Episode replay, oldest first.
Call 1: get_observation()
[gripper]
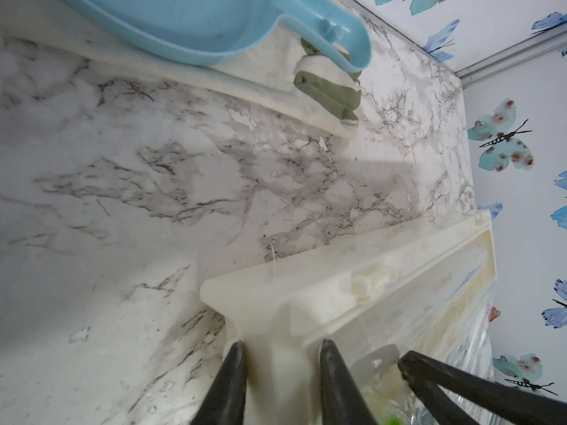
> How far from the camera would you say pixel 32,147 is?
The camera is 9.8 cm from pixel 32,147.
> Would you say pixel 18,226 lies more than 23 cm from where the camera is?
Nope
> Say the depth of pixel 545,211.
Close to 54.3 cm.
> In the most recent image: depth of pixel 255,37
About 14.3 cm from the camera.
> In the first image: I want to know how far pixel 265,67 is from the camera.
Somewhere near 17.1 cm.
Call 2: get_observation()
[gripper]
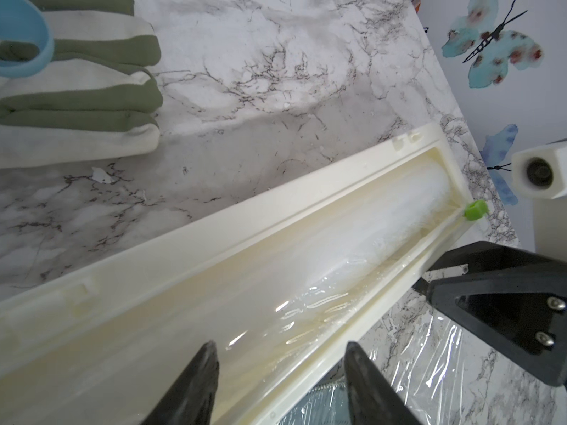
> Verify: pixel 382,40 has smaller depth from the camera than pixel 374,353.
Nope
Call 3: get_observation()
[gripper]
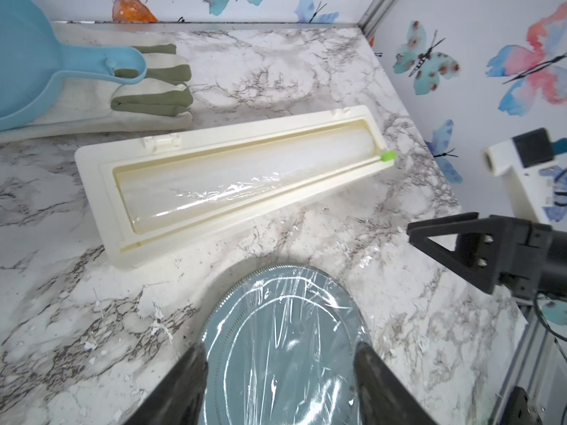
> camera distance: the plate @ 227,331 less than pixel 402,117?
Yep
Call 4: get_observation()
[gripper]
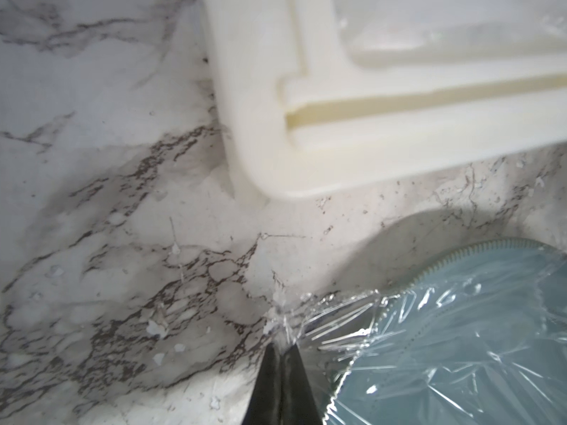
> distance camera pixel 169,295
Estimated at 10.3 cm.
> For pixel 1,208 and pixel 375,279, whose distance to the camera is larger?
The more distant is pixel 375,279.
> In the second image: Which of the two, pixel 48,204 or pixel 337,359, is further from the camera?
It would be pixel 48,204.
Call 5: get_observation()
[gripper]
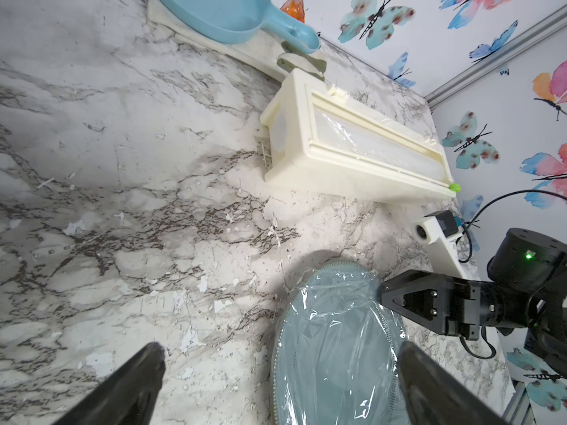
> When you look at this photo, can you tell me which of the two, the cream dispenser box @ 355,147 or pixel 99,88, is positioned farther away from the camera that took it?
The cream dispenser box @ 355,147 is the more distant one.
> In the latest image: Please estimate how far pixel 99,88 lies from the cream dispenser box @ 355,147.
About 25.0 cm.
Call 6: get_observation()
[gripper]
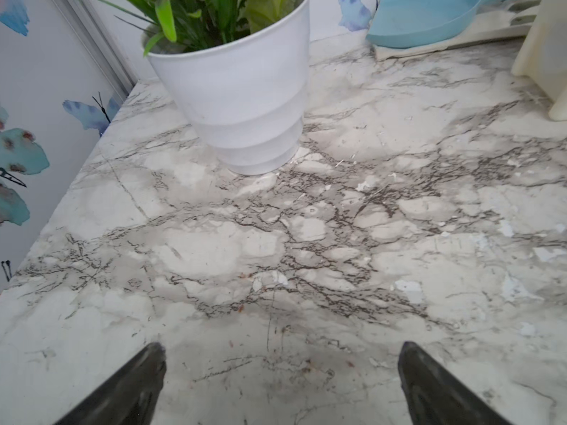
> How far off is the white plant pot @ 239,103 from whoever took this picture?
The depth is 16.9 cm.
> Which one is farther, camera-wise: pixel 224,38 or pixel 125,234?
Looks like pixel 125,234.
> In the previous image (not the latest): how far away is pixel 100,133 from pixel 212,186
Estimated: 9.8 cm.
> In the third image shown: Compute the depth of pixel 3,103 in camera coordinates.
Roughly 20.2 cm.
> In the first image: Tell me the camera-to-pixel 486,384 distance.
It's about 12.0 cm away.
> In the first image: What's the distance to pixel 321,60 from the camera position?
Roughly 20.4 cm.
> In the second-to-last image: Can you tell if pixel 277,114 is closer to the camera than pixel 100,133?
Nope
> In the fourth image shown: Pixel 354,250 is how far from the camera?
It's 12.5 cm away.
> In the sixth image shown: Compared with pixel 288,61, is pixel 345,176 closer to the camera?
Nope
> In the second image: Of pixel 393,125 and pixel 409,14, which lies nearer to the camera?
Pixel 393,125, by the look of it.
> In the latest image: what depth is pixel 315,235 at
19.2 cm from the camera.
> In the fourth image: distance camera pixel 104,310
Pixel 104,310 sits about 9.6 cm away.
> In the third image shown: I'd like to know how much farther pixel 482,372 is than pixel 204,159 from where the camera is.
It's 19.5 cm deeper.
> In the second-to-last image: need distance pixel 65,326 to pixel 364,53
64.9 cm or so.
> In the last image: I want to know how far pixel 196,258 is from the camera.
Somewhere near 19.8 cm.
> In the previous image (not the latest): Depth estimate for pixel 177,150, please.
Its depth is about 22.7 cm.
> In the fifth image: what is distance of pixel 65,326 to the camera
15.1 cm from the camera.
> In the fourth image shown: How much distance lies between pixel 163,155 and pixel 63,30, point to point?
Somewhere around 6.1 cm.
